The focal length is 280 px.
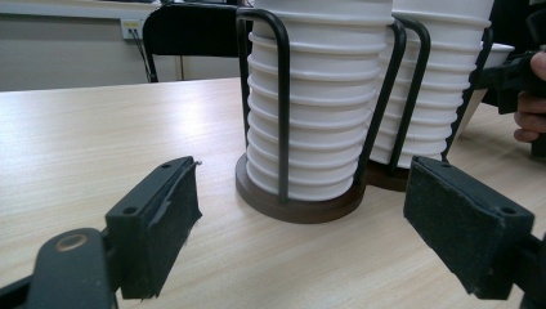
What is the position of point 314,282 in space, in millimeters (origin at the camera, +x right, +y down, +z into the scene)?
(23, 70, 153)

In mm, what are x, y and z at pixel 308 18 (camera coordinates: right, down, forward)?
(18, -69, 140)

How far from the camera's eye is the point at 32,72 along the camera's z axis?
1214 mm

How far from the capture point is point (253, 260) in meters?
0.16

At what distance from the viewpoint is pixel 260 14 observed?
0.485 feet

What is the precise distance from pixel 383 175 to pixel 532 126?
7.48 inches

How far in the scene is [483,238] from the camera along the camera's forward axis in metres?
0.07

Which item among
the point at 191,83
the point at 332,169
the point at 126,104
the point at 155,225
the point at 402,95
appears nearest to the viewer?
the point at 155,225

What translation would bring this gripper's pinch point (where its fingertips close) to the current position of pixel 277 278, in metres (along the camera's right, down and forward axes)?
(-0.007, 0.061, 0.040)

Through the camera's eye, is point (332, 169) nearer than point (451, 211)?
No

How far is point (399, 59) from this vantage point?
0.17 metres

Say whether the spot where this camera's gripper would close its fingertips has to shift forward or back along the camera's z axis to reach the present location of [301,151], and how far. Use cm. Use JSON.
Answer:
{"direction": "forward", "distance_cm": 6.5}

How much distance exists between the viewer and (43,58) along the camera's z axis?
1.21m

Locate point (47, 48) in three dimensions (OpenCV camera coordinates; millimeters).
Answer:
(-980, -461, 1199)

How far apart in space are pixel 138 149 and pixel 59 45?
4.367 ft

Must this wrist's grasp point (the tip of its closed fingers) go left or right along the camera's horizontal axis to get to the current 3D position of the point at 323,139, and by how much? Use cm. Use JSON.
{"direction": "right", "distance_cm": 2.2}

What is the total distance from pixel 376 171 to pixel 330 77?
118 mm

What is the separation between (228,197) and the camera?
214 millimetres

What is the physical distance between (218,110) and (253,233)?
23.3 centimetres

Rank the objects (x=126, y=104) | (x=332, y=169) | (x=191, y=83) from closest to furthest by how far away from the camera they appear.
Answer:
(x=332, y=169) → (x=126, y=104) → (x=191, y=83)

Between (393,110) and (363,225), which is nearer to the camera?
(363,225)

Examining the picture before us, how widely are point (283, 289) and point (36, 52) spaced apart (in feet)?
5.07

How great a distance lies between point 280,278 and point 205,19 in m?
0.94

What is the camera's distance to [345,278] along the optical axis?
157 mm

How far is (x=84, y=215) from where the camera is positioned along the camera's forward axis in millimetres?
186

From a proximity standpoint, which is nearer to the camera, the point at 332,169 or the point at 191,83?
the point at 332,169

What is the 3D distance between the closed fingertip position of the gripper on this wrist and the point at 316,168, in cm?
7.1
